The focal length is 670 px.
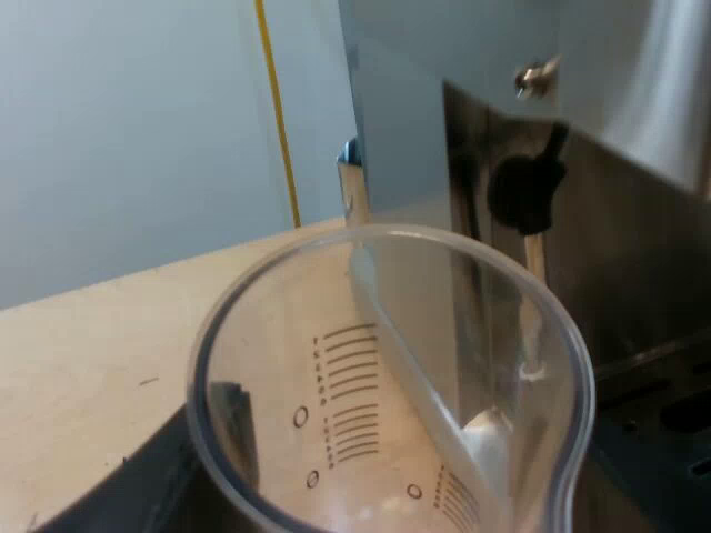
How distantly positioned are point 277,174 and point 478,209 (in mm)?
827

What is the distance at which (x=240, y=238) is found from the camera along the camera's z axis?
109.6 cm

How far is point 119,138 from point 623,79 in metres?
0.914

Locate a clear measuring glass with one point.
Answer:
(389, 389)

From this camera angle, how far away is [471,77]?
222 millimetres

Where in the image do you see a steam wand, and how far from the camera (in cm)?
(534, 261), 25.5 cm

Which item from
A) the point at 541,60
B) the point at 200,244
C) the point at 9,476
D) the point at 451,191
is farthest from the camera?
the point at 200,244

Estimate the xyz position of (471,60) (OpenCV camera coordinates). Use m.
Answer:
(0.035, -0.072, 0.219)

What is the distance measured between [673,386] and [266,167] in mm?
820

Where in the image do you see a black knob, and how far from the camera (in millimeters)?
(529,189), 240 millimeters

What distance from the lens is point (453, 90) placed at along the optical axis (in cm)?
24.3

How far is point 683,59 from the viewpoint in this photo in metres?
0.136

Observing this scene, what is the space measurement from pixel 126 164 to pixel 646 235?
2.755 feet

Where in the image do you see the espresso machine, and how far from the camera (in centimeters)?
(621,222), 28.9 centimeters

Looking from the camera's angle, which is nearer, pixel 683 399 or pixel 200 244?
pixel 683 399

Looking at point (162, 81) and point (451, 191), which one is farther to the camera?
point (162, 81)

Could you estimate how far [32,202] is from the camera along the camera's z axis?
96.2cm

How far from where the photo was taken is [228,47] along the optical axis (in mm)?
949

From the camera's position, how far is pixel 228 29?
36.92 inches

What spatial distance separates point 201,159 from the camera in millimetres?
1012

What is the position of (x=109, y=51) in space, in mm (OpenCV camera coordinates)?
(-338, -308, 900)
